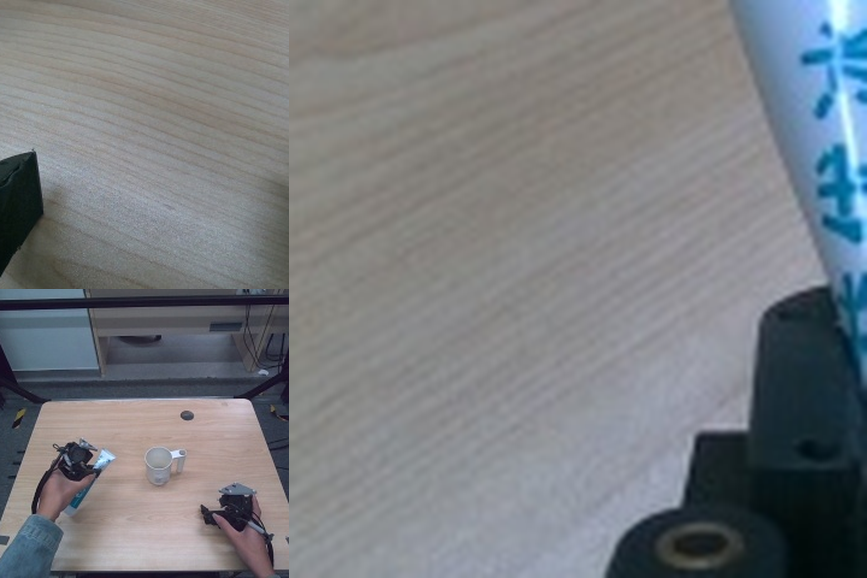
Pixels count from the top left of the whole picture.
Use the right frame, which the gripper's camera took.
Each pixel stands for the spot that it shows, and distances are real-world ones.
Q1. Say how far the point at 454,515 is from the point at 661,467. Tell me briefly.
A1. Around 0.037 meters.

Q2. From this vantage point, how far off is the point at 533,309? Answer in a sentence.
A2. It's 0.200 meters away.

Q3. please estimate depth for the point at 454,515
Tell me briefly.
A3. 0.193 meters or so.

